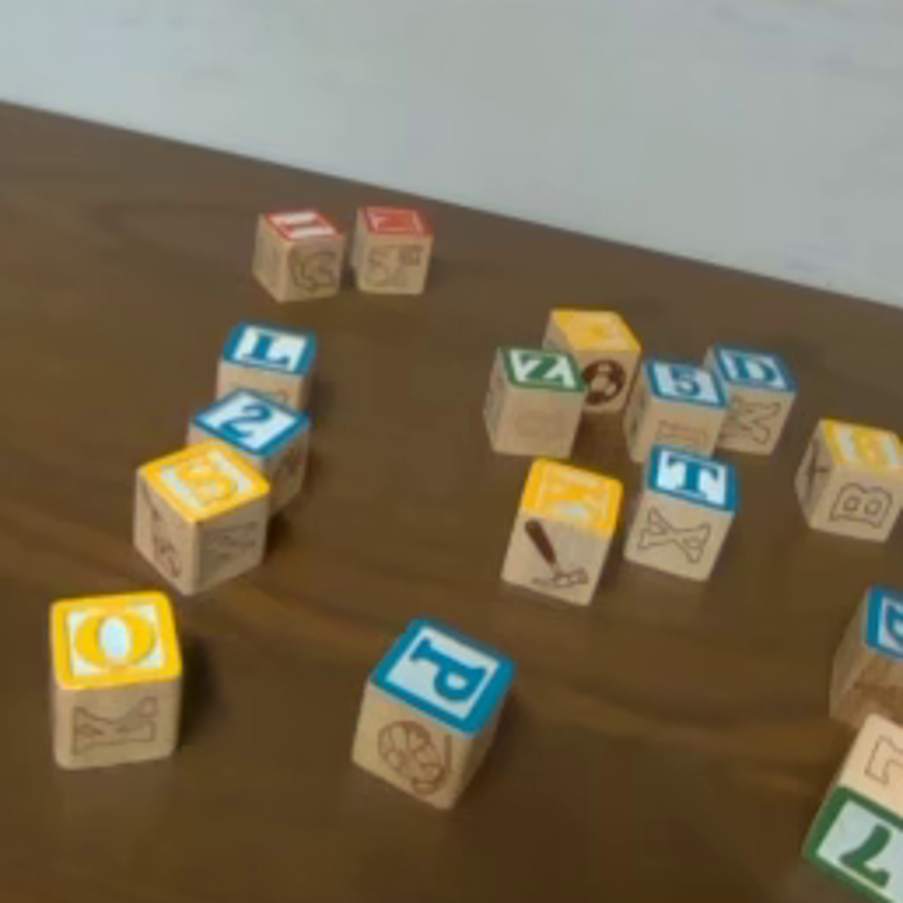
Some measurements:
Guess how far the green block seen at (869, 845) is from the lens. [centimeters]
Approx. 28.4 centimeters

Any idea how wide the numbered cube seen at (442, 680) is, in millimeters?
Approx. 32 millimeters

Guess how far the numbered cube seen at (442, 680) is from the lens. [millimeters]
Approx. 283 millimeters

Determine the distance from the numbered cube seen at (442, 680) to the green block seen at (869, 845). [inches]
Approx. 4.5 inches

